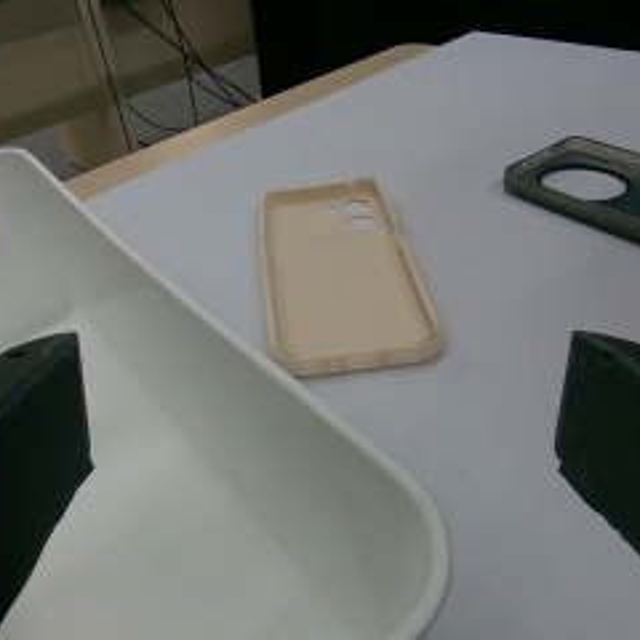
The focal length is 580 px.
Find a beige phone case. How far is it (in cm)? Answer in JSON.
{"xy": [350, 310], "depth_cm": 30.6}
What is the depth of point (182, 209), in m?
0.412
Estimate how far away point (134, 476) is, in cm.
23.6
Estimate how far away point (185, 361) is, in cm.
19.4
